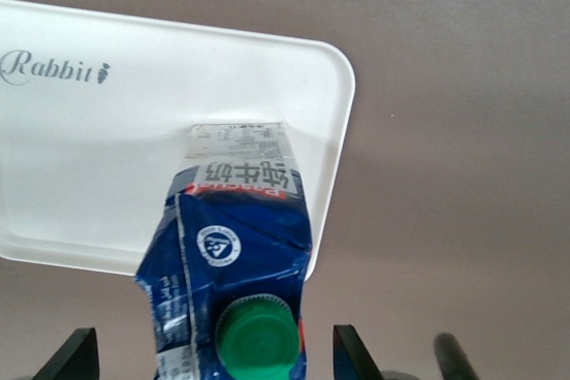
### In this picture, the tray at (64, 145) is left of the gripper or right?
Relative to the gripper, the tray at (64, 145) is on the left.

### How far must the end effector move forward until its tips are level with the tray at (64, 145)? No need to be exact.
The tray at (64, 145) lies ahead of the gripper tips, along the gripper axis, by 17 centimeters.

